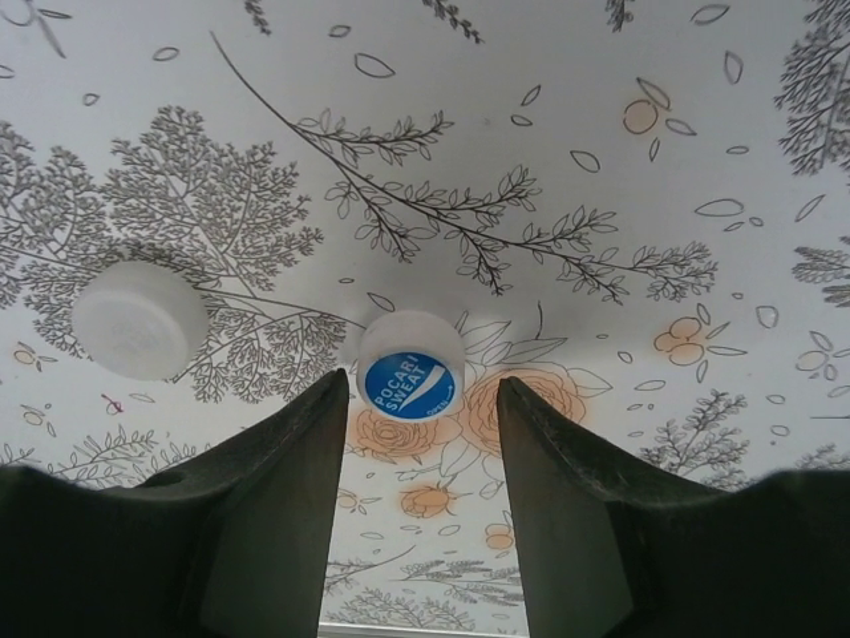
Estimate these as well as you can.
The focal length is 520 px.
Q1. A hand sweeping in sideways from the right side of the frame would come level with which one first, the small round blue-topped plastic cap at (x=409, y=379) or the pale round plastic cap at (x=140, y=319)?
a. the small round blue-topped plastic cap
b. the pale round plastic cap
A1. a. the small round blue-topped plastic cap

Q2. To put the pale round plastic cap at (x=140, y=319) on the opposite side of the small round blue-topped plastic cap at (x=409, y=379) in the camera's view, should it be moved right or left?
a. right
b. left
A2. a. right

